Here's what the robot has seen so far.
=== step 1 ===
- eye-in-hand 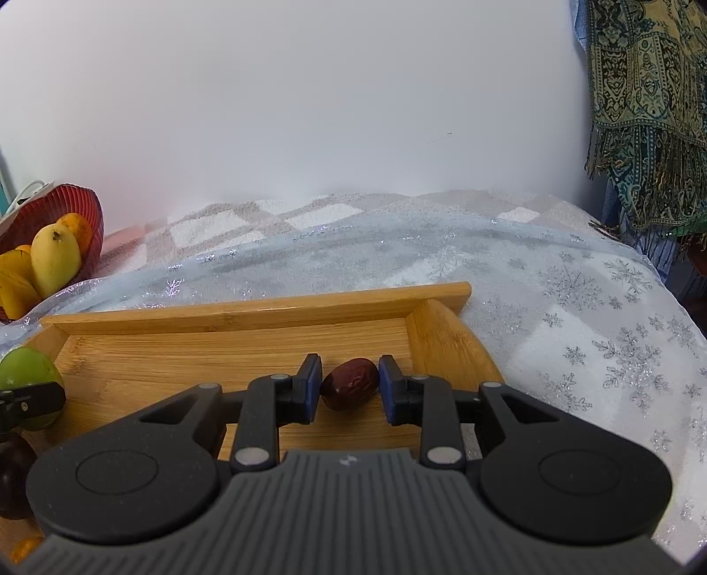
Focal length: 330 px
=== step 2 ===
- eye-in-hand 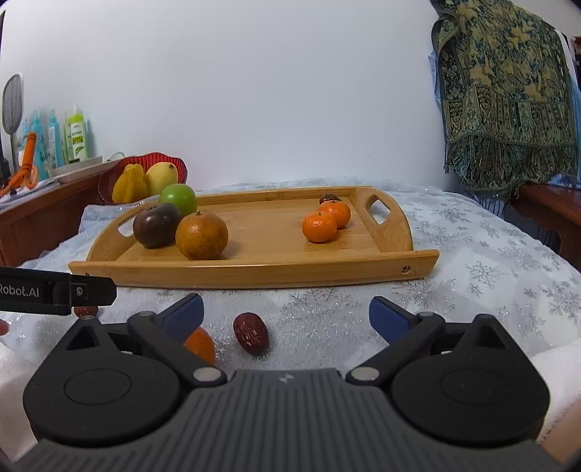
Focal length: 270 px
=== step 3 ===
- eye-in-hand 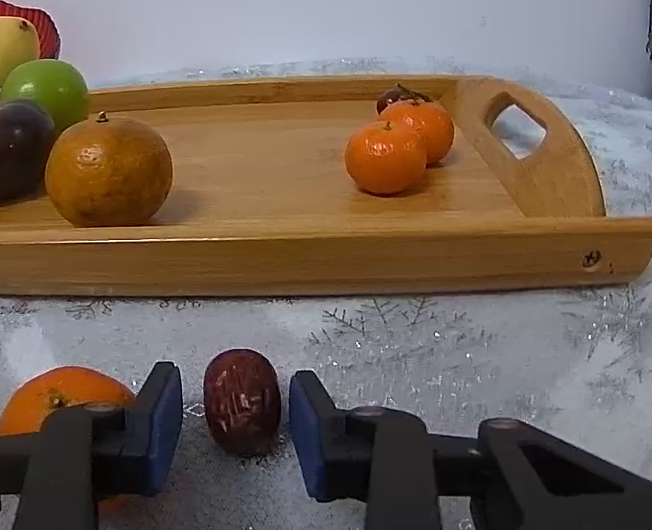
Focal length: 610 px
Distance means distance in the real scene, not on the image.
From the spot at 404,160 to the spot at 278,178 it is 6.8 cm.
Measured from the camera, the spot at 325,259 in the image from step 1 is 29.6 cm away.
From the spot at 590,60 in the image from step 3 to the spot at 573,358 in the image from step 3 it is 65.1 cm.
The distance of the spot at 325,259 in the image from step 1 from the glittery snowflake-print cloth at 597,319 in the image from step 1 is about 23.8 cm.
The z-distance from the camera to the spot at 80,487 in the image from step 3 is 7.0 cm.
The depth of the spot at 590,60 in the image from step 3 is 71.5 cm.
